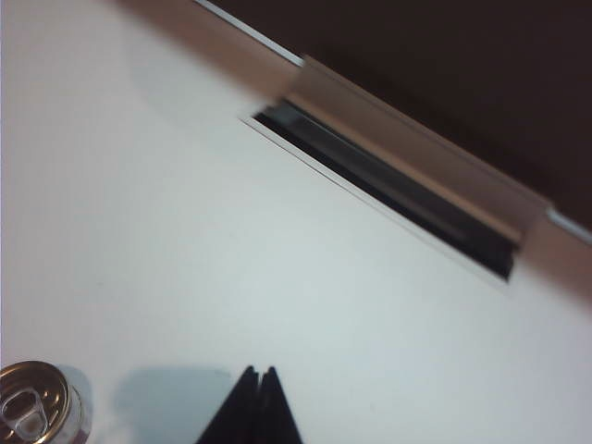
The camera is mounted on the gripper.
**Question:** Point (323, 72) is it farther from camera than point (404, 240)? (Y/N)
**Answer:** Y

**Question:** From where this photo was taken, how far away is point (511, 26)?
**Answer:** about 16.0 inches

**Question:** Roughly how far is point (434, 426) from point (37, 72) in the actual scene?
**Answer:** about 22.6 inches

**Question:** What's the distance to point (434, 426) from the camera position?
**Answer:** about 14.0 inches

**Question:** With point (226, 425) as zero, what's the depth of point (202, 180)?
**Answer:** about 15.1 inches

**Question:** What's the camera's distance to point (37, 72)?
**Answer:** about 19.9 inches

